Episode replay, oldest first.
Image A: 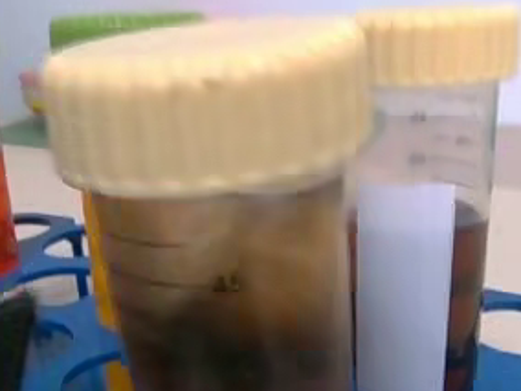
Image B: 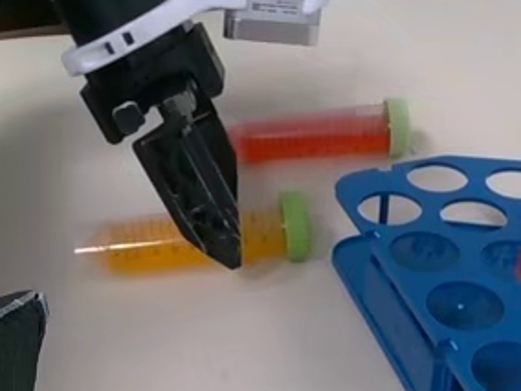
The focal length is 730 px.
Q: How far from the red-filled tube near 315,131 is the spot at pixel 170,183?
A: 138 mm.
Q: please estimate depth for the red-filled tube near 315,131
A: 432 mm.
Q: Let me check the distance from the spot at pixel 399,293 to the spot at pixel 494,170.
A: 97 mm.
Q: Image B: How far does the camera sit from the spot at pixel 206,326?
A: 326 mm.
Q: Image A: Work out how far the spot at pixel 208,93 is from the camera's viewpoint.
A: 62 mm.
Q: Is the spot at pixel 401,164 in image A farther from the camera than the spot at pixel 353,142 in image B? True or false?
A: False.
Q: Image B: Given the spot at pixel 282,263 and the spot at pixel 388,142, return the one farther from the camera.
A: The spot at pixel 388,142.
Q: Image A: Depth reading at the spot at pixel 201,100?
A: 63 mm.
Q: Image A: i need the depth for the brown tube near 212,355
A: 78 mm.
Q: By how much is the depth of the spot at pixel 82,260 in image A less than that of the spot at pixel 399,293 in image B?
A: 61 mm.
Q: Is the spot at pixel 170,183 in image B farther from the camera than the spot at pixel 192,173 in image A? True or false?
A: True.
